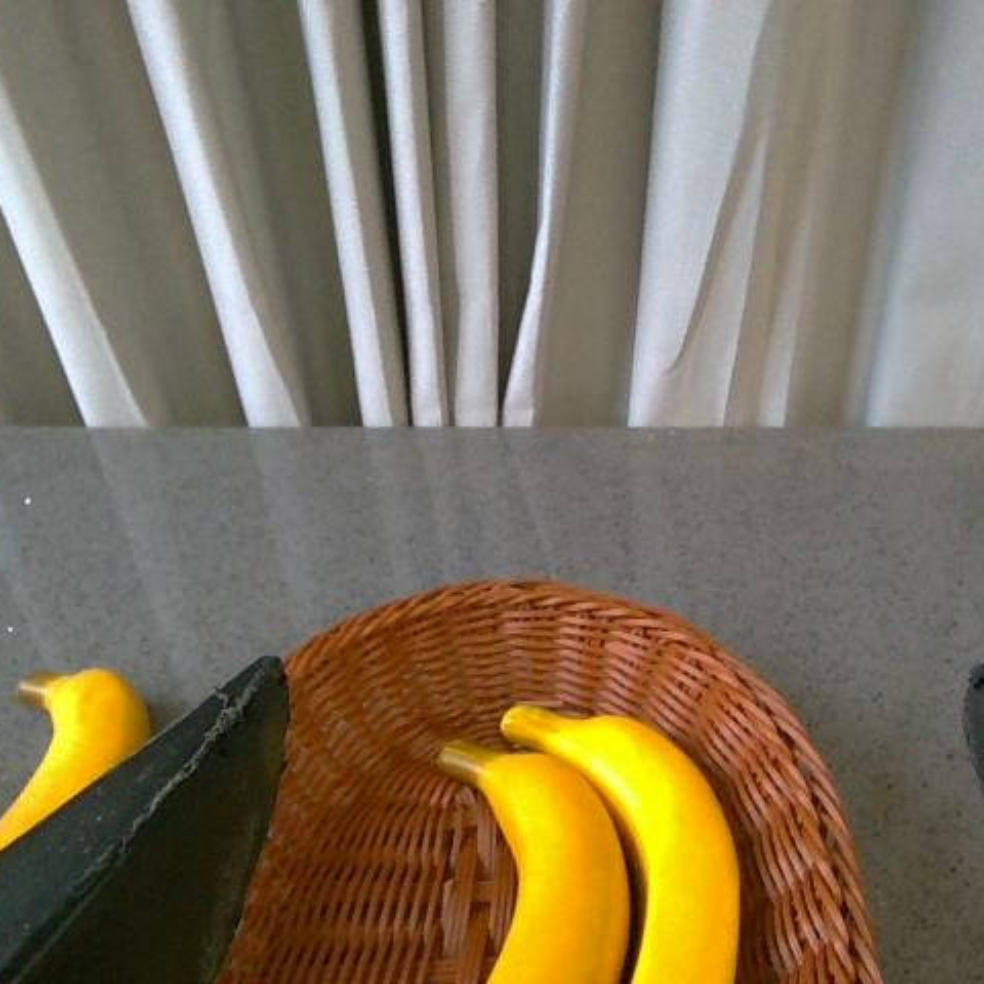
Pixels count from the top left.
Prompt: Would a move to the left bring the gripper in line with the wicker basket located at column 384, row 876?
Response: Yes.

Prompt: find the forward offset of the banana located at column 566, row 937 from the fingertips along the tool axis
I need it in inches. No need to be exact.
Response: About 3 inches.

Prompt: Measured only along the gripper's pointing direction, how far away from the fingertips is the wicker basket located at column 384, row 876? I need it in inches. No need to be exact.
Response: About 5 inches.

Prompt: For the tool to point directly at the banana located at column 566, row 937, does it move up or down in the camera picture?
Response: Down.

